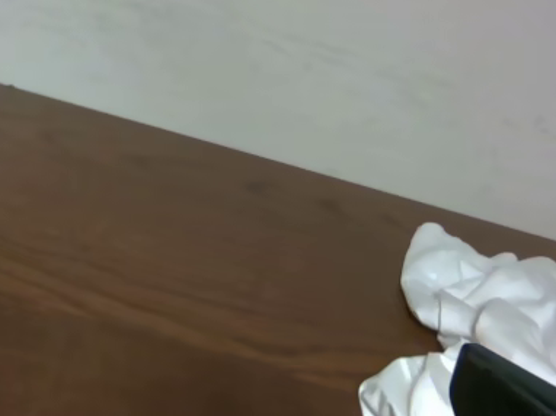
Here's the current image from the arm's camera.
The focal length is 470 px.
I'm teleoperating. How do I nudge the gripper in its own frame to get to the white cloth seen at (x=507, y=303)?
24.0 cm to the right, 16.8 cm down and 25.6 cm forward
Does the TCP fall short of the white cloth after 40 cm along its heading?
No
